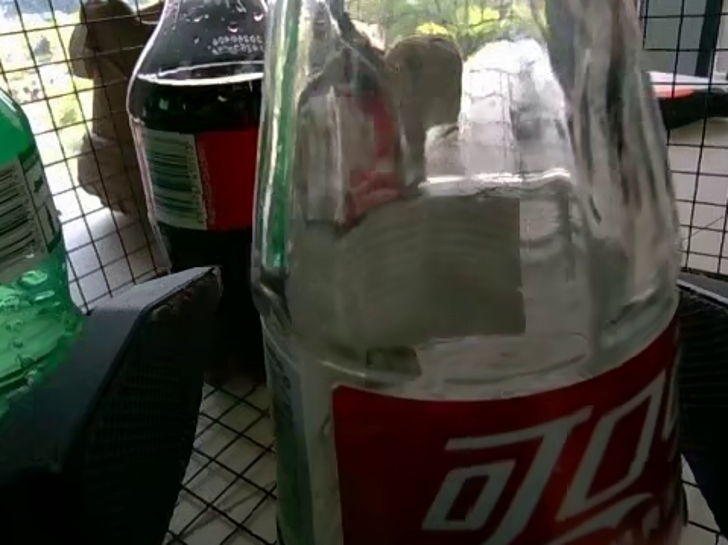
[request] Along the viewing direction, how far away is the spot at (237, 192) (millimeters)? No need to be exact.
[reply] Around 185 mm
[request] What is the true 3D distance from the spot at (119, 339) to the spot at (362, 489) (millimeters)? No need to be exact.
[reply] Around 33 mm
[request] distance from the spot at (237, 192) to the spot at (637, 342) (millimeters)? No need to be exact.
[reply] Around 142 mm
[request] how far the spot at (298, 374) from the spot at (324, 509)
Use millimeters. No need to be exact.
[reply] Around 18 mm
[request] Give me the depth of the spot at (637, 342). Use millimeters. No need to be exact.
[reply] Around 65 mm
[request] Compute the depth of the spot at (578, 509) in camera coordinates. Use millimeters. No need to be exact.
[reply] Around 65 mm
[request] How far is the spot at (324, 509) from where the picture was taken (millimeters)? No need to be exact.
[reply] Around 74 mm
